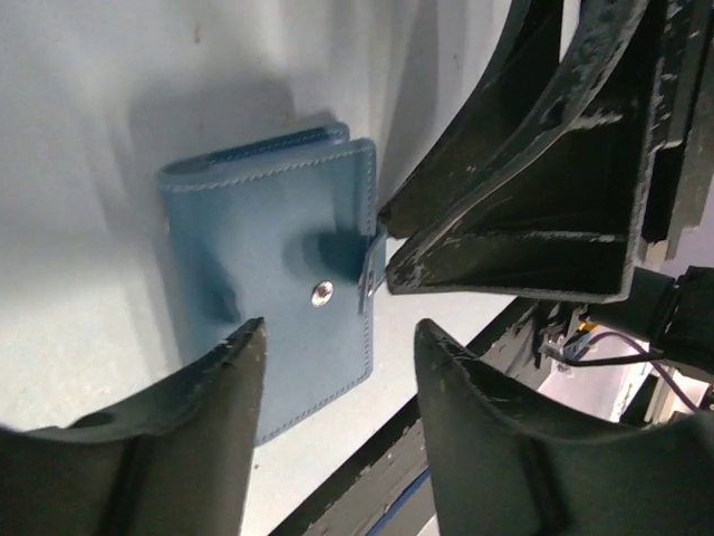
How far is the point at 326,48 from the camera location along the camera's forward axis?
0.546 feet

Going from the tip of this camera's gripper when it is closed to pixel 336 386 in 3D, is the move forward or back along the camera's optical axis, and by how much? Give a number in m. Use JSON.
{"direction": "forward", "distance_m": 0.052}

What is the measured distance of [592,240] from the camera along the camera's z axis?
6.30 inches

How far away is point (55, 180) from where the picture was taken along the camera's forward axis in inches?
4.68

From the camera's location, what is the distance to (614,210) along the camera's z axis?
154 millimetres

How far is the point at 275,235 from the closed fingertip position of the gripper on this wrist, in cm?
3.6

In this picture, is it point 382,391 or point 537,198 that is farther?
point 382,391

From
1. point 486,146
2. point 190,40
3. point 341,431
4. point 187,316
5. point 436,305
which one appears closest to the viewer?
point 190,40

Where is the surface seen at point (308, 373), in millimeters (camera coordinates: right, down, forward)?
(-19, 41, 185)

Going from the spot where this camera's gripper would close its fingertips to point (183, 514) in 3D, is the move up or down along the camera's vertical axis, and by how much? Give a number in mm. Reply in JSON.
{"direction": "down", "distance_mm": 17}

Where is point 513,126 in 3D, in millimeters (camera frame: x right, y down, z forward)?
(61, -55, 187)

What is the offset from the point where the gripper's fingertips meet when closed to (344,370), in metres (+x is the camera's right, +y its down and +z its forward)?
(0.000, 0.024, 0.052)

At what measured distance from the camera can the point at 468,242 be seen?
0.169 meters

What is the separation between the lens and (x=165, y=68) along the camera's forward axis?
0.425 feet

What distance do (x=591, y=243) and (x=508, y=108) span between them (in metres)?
0.061

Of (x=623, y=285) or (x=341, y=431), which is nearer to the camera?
(x=623, y=285)

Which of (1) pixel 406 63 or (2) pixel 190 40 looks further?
(1) pixel 406 63

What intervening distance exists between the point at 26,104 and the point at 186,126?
4.1 cm

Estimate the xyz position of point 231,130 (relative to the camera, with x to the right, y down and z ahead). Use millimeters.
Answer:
(-40, -43, 150)

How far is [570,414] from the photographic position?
0.255 ft

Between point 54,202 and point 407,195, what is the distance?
0.423 ft

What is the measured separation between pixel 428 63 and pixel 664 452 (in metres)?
0.198

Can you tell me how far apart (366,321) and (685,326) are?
1.012 feet

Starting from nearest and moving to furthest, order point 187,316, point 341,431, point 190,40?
point 190,40 → point 187,316 → point 341,431

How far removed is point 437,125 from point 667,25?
112 mm

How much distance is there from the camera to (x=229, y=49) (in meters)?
0.141

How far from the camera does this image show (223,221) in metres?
0.137
